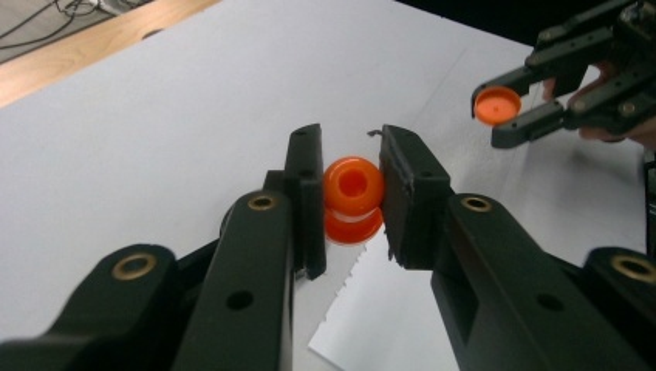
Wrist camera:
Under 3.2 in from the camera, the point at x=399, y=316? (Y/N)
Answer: N
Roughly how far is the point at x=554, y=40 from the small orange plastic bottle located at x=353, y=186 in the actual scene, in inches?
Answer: 8.0 in
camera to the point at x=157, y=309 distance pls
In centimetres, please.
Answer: 5.2 cm
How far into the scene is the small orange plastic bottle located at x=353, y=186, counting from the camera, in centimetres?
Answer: 10.3 cm
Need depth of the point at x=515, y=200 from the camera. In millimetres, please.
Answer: 268 mm
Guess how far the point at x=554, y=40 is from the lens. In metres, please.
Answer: 0.217 m
